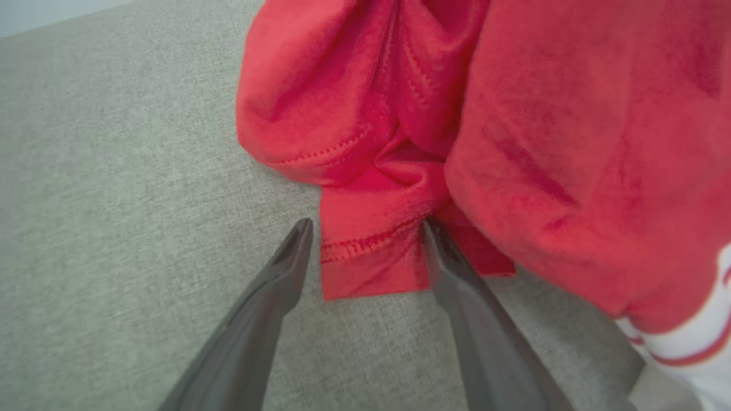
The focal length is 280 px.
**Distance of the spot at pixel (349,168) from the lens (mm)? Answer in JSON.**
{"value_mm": 100}

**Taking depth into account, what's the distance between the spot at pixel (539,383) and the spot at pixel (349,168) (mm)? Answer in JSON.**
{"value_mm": 77}

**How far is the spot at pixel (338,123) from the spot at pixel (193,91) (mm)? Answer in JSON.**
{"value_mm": 99}

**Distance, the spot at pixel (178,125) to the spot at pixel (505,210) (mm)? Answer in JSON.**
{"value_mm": 142}

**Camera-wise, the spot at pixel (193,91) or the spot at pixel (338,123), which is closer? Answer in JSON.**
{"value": "spot at pixel (338,123)"}

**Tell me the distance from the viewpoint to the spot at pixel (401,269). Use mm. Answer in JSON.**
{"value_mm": 98}

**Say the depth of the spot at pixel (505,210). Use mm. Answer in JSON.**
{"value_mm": 68}

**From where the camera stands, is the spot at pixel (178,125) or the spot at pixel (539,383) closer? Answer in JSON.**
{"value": "spot at pixel (539,383)"}

